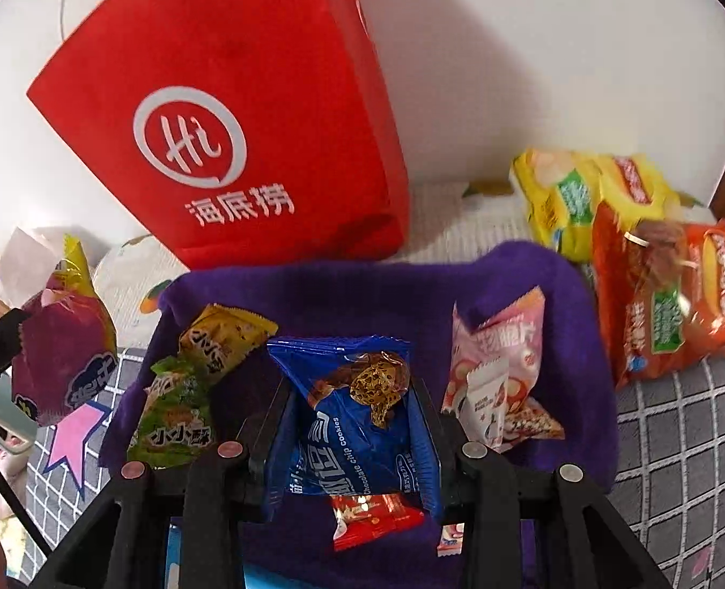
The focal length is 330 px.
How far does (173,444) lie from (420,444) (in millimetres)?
177

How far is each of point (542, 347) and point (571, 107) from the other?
0.234 m

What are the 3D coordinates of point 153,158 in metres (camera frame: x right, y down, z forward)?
(-0.144, -0.096, 0.181)

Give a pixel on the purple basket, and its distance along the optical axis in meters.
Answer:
(560, 282), 0.182 meters

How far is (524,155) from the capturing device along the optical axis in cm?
24.2

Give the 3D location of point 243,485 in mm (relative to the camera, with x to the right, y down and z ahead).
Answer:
(-29, 46, 66)

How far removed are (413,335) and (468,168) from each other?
0.194m

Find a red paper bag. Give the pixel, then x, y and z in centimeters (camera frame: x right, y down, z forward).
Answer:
(238, 116), at (-6.9, -10.1, 15.6)

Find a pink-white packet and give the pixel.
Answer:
[495,384]

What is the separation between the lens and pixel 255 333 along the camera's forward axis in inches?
9.81

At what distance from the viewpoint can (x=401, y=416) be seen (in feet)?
0.344

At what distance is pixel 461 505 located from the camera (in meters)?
0.062

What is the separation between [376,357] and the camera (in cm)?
11.2

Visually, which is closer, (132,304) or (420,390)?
(420,390)

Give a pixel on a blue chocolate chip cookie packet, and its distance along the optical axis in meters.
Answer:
(356, 421), 0.103 meters

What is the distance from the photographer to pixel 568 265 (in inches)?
7.29

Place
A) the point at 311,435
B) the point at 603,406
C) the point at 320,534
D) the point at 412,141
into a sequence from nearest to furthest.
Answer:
1. the point at 311,435
2. the point at 603,406
3. the point at 320,534
4. the point at 412,141

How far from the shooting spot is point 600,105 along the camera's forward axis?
0.712 ft

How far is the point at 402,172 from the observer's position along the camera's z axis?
27.9cm

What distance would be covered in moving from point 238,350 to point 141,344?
154 mm

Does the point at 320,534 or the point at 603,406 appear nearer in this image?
the point at 603,406
